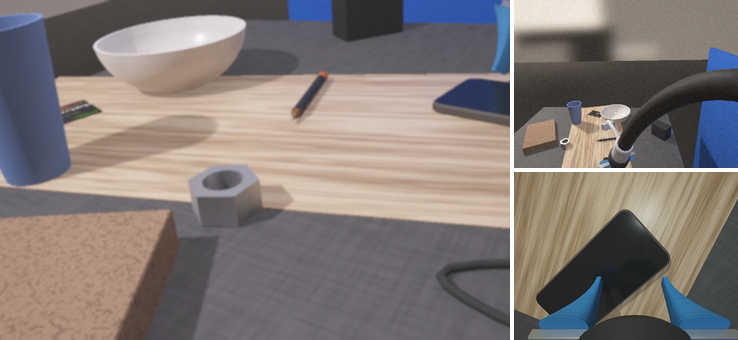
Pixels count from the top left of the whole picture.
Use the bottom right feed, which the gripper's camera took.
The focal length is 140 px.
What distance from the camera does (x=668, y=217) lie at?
0.134 m

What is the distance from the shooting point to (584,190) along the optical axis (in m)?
0.138

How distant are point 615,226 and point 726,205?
0.107m

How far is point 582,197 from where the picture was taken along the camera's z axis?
0.139m

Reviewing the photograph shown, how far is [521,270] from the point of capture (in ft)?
0.528

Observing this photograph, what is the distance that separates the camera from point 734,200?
0.412 feet

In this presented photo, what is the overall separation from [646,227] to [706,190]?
6.5 cm

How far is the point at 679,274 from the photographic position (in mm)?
143

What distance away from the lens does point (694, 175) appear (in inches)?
4.94

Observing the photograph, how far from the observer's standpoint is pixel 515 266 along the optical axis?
0.161 m

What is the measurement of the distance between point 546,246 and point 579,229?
0.043m

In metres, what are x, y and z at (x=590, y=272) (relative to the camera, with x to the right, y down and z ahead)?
(-0.037, 0.018, 0.144)

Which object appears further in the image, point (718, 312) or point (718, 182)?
point (718, 312)

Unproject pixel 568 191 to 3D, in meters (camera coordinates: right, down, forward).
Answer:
(-0.059, -0.066, 0.140)

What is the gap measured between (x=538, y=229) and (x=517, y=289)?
8.0cm
